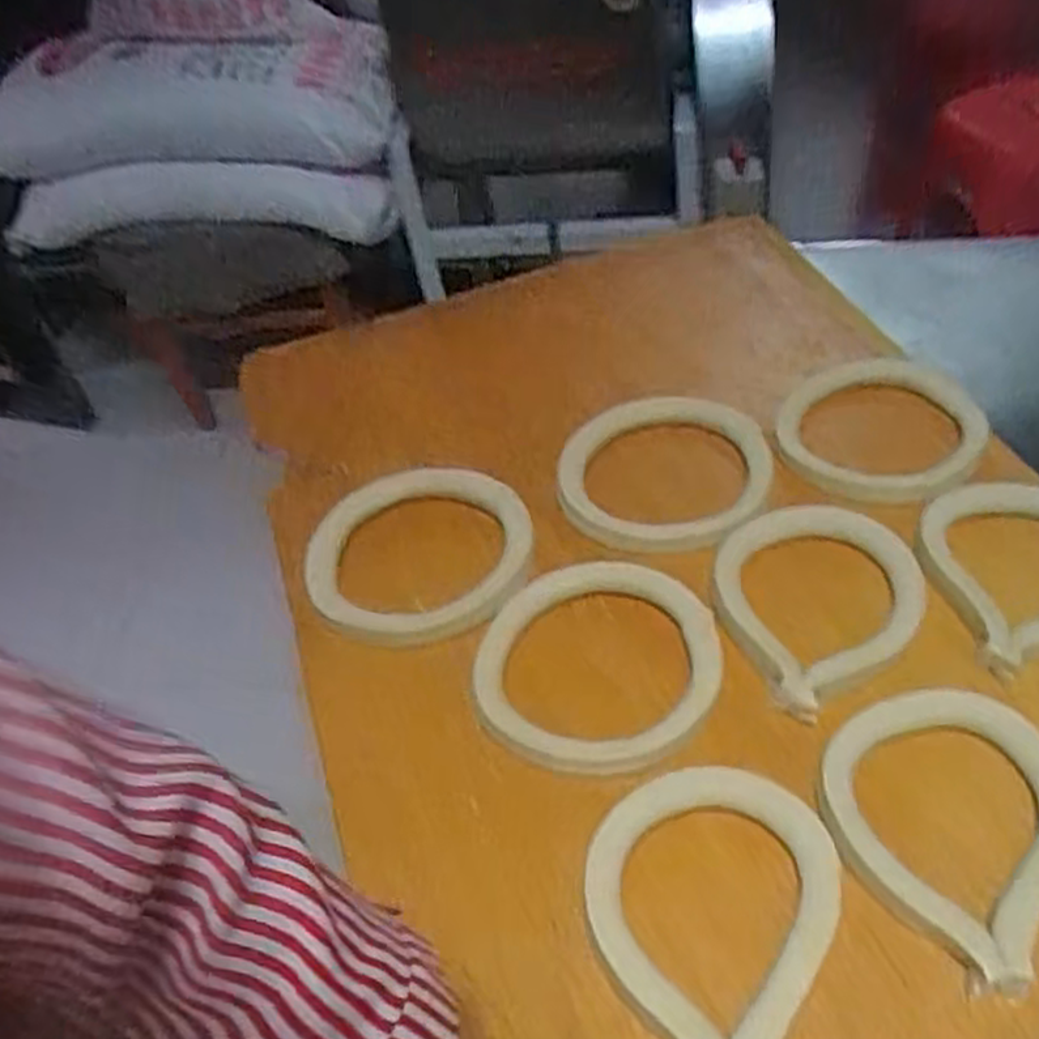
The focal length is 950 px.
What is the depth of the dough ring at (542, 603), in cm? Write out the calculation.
Opposite edges: (471, 667), (723, 667)
True size ≈ 15.6 cm
Size in pixels = 723 - 471 = 252 px
Depth = focal length · true size / size in pixels = 950 · 15.6 / 252 = 58.8 cm
